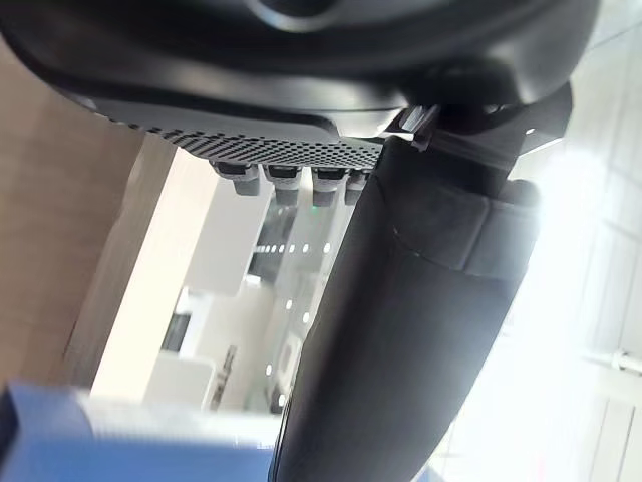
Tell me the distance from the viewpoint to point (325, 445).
Roughly 6.4 cm from the viewpoint.
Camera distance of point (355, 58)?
About 3.8 cm.
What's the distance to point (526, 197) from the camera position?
Depth: 4.7 cm.
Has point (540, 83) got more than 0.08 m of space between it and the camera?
No
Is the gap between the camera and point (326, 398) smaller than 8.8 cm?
Yes
